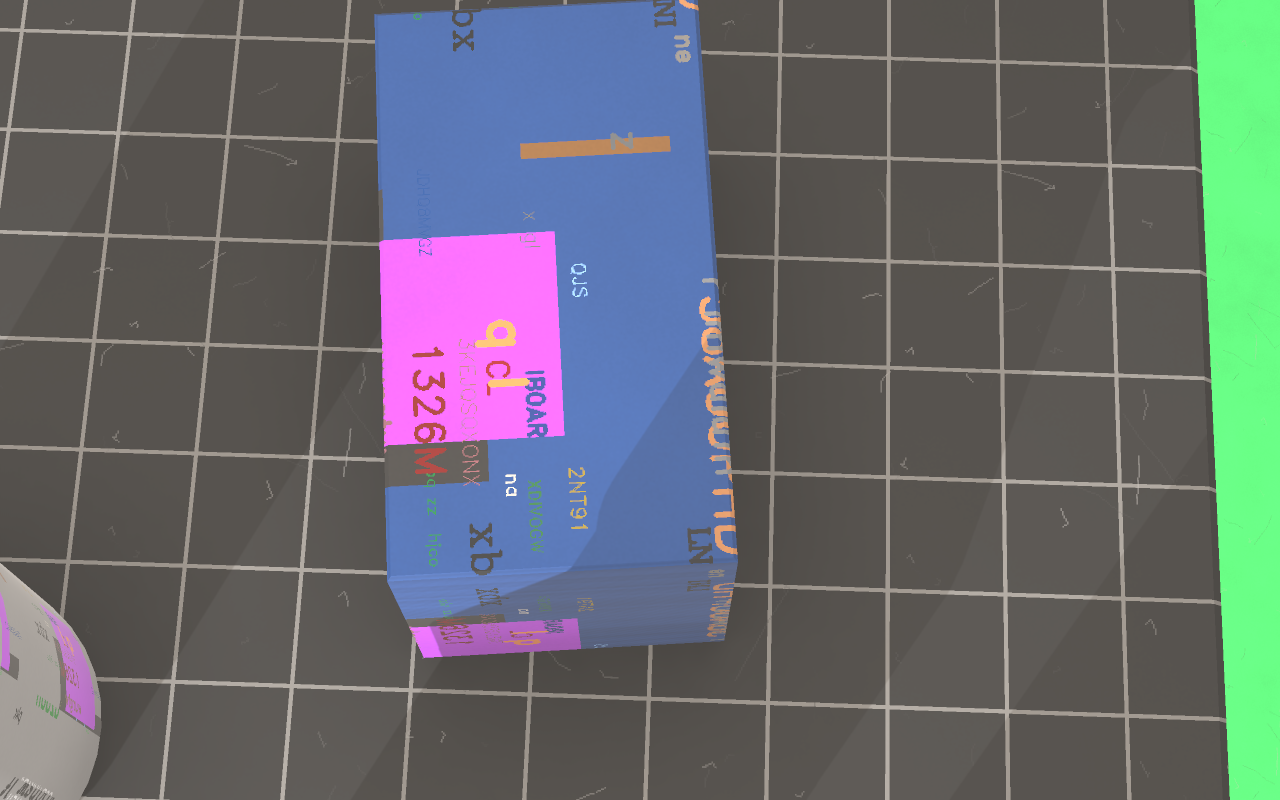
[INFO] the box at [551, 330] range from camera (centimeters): 41.5
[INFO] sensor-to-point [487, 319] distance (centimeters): 41.5
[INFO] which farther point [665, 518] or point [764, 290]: point [764, 290]
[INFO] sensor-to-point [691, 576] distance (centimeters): 41.1
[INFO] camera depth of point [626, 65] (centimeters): 43.1
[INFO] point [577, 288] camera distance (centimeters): 41.7
